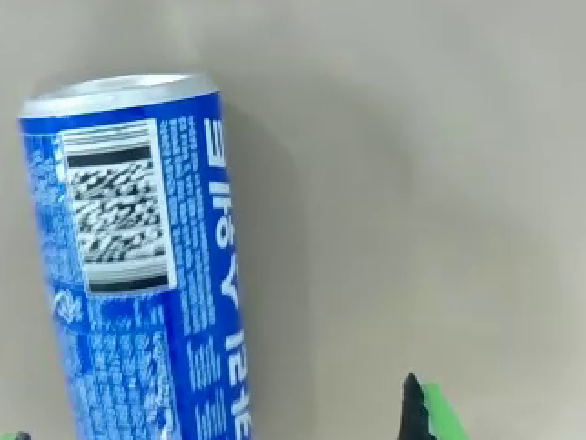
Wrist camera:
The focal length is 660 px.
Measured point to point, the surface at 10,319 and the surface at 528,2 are 7.8 inches apart.
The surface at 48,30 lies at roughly 7.2 inches from the camera.
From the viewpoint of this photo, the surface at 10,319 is 8.0 inches away.
